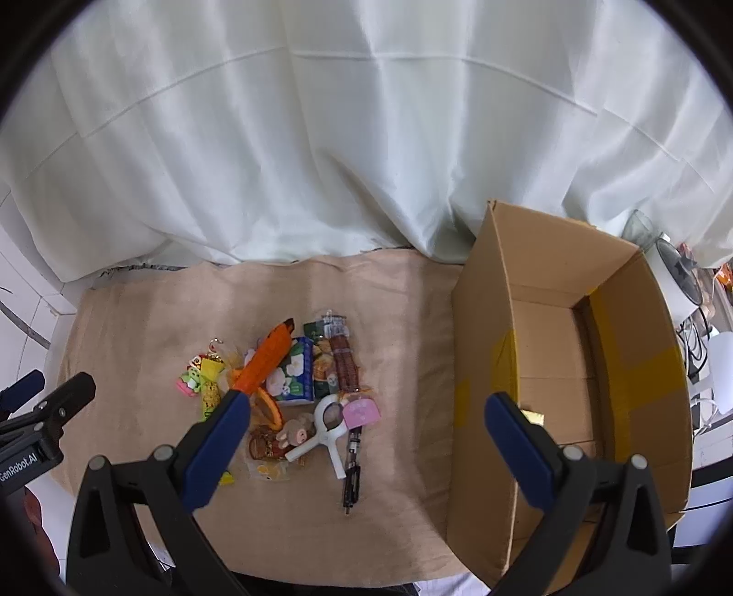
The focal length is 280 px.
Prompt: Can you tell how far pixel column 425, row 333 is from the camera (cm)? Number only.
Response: 32.0

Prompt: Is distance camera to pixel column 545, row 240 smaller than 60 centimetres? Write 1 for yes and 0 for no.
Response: 1

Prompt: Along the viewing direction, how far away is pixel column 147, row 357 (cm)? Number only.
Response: 31.7

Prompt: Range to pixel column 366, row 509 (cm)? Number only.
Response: 23.7

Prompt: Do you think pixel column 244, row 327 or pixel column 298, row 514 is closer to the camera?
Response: pixel column 298, row 514

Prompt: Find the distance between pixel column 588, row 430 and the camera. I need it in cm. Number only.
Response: 24.6

